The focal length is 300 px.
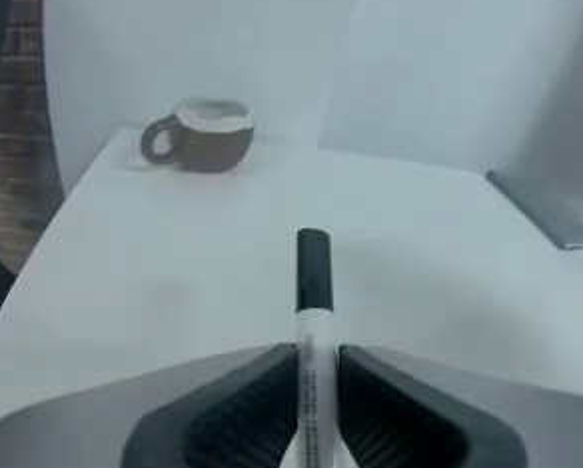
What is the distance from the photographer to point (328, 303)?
12.3cm

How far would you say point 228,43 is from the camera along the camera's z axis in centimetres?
33.5

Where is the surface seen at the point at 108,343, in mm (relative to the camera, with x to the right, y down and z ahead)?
(-120, 73, 181)

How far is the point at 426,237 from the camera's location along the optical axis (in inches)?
13.32

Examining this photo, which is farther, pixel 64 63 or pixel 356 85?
pixel 356 85

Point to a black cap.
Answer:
[314, 271]

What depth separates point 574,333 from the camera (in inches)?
9.90

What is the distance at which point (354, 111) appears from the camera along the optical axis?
23.90 inches

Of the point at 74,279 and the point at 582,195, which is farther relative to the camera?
the point at 582,195

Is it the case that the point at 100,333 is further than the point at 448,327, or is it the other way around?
the point at 448,327

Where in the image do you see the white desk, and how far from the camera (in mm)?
(438, 259), 312 mm

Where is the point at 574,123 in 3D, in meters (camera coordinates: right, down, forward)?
(0.908, -0.340, 0.693)

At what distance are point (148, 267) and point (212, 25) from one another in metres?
0.295

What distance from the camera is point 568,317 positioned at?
0.884ft

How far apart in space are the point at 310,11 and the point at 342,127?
1.078 feet

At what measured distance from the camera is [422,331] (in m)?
0.237

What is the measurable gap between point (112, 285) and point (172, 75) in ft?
0.930

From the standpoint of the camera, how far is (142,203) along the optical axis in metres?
0.289

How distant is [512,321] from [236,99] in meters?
0.427
